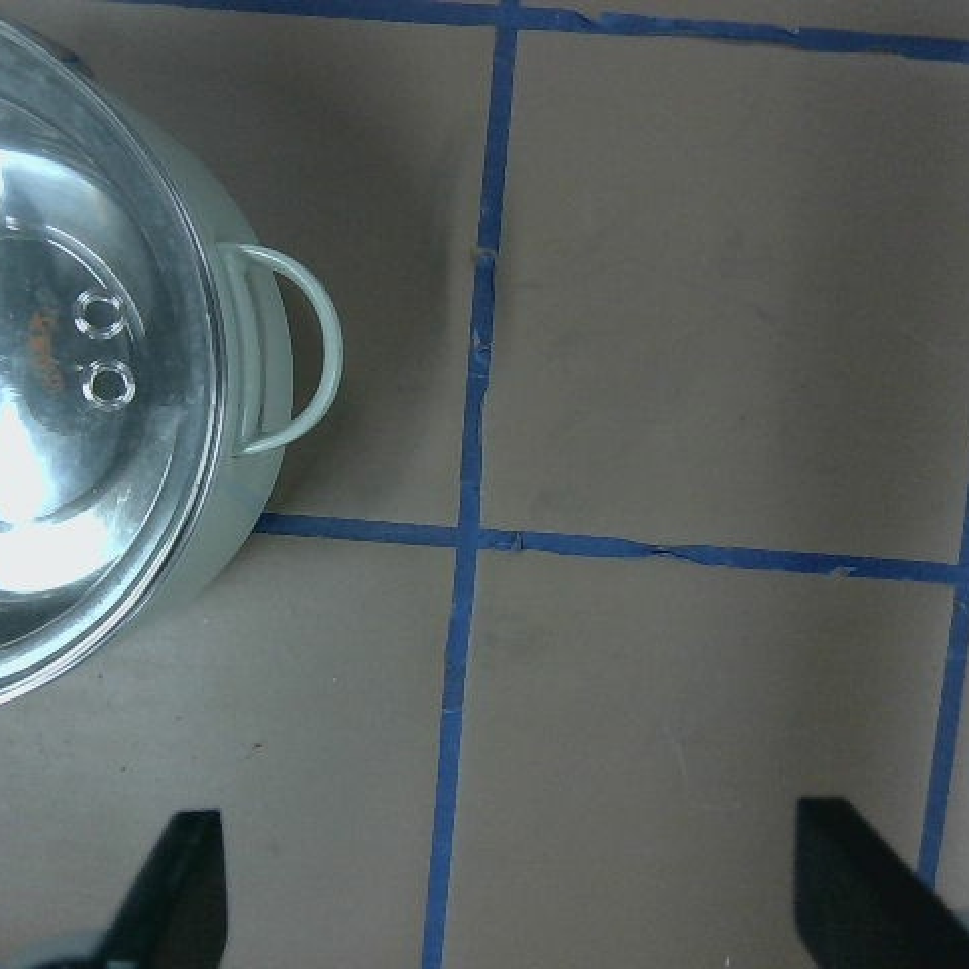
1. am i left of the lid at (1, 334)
No
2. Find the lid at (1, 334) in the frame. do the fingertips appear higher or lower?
Lower
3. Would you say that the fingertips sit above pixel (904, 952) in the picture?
Yes
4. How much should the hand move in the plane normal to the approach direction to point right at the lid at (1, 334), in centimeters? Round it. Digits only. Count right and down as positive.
(-18, -9)
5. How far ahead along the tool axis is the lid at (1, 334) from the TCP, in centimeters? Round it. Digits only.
22
